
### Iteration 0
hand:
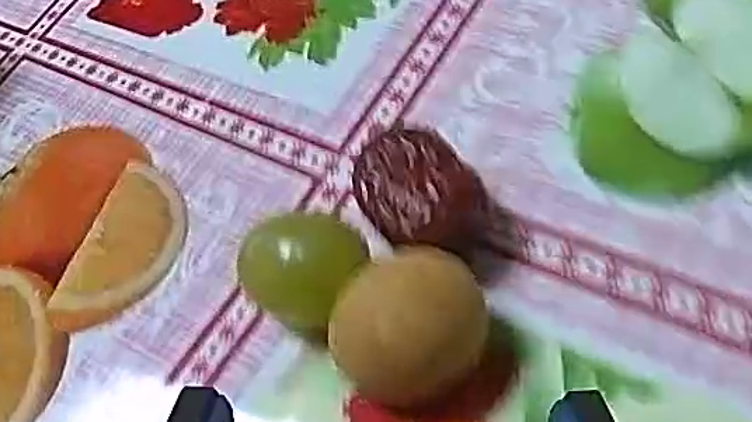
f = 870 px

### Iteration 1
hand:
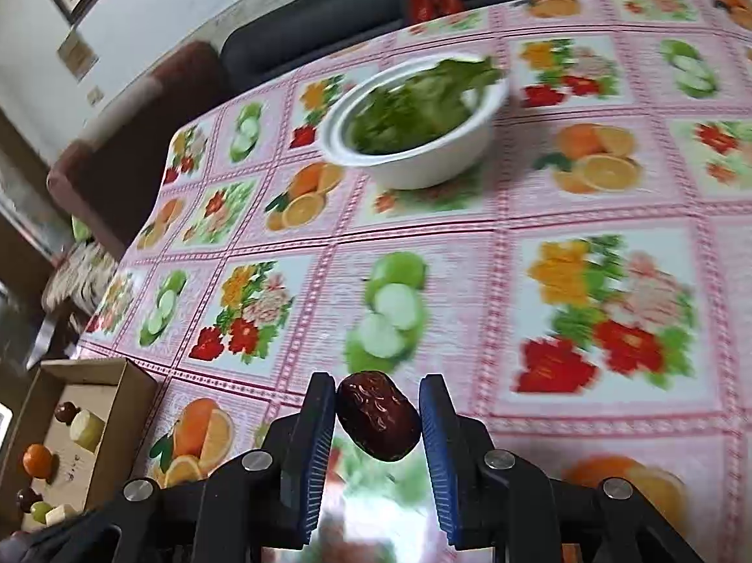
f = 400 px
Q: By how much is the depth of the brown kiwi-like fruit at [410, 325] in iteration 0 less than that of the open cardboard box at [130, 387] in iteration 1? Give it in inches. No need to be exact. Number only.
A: 5
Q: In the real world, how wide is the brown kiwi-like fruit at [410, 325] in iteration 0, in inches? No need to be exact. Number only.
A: 1
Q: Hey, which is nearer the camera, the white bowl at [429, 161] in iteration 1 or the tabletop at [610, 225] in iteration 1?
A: tabletop
